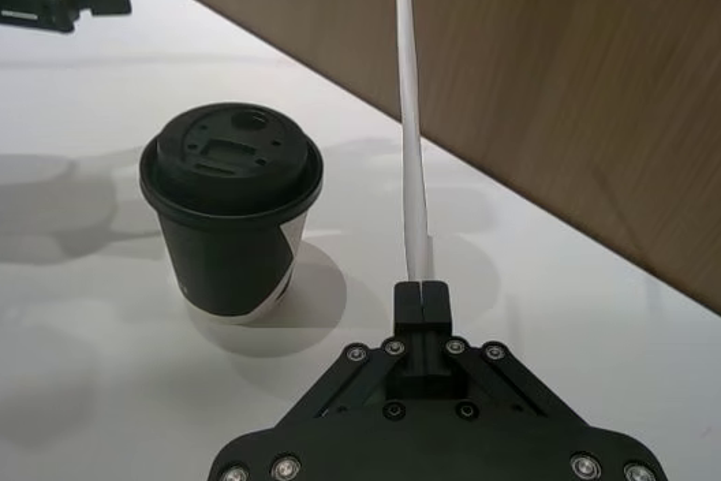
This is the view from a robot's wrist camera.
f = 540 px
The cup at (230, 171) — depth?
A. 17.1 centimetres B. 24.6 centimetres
B.
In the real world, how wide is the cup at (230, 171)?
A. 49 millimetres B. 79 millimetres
B.
